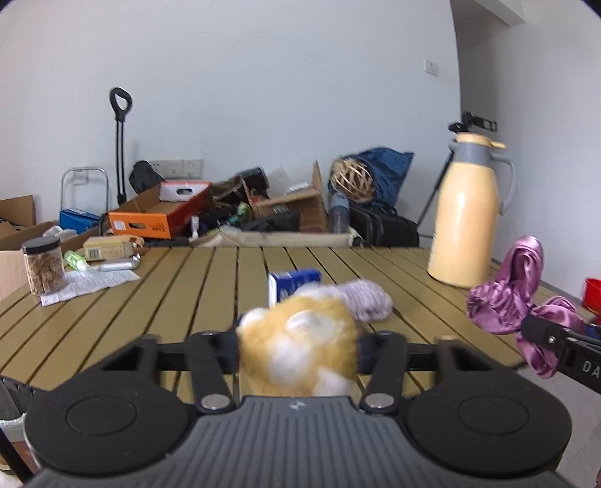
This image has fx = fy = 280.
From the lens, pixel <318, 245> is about 30.8 inches away.
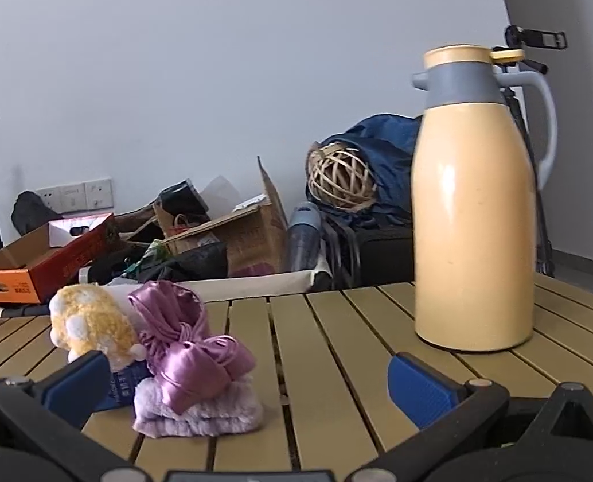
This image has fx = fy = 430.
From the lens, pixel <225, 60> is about 46.5 inches away.
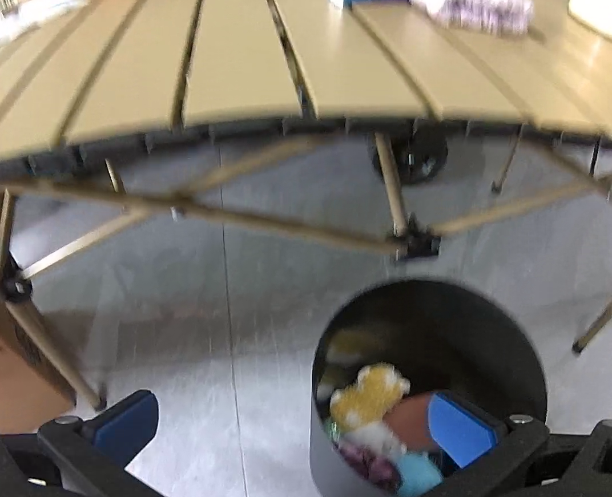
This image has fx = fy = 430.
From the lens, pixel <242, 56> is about 9.1 inches away.
